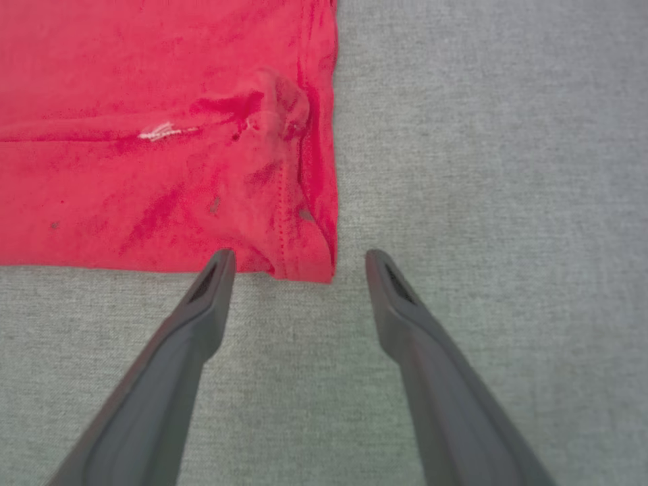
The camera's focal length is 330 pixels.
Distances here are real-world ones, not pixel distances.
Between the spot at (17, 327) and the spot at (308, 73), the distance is 17.1 cm.
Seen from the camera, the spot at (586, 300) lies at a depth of 13.7 cm.
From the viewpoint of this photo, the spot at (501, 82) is 15.5 cm away.
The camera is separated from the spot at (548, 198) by 14.4 cm.
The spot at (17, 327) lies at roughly 13.1 cm from the camera.
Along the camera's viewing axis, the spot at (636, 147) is 15.0 cm out.
